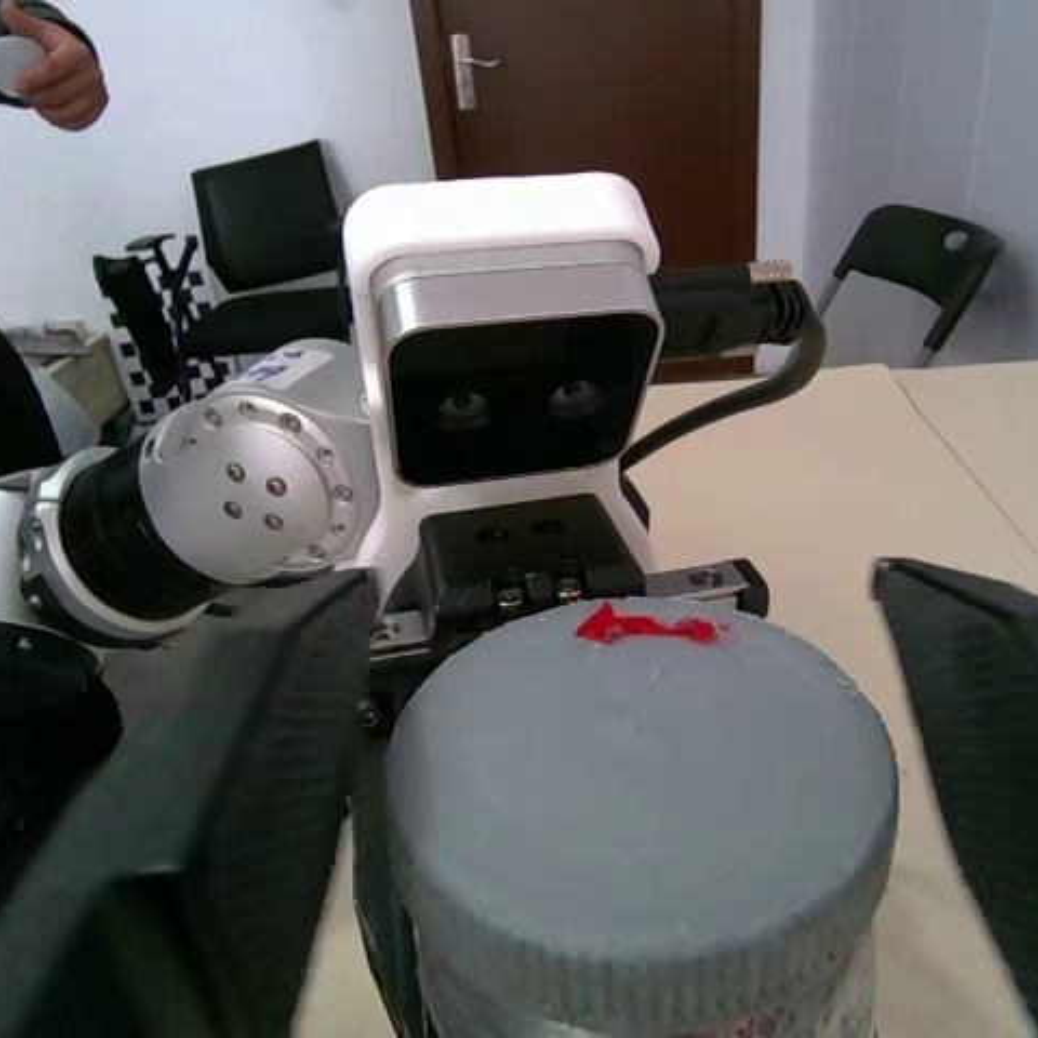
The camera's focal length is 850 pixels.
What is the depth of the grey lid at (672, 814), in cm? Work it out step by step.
True span ≈ 4.6 cm
Endpoints: (390, 814), (896, 814)
Span in pixels = 896 − 390 = 506 px
Depth = focal length × true span ÷ span in pixels = 850 × 4.6 ÷ 506 = 7.7 cm
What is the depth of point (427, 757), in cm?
8.3
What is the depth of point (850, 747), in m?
0.081
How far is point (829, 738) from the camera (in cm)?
8.2
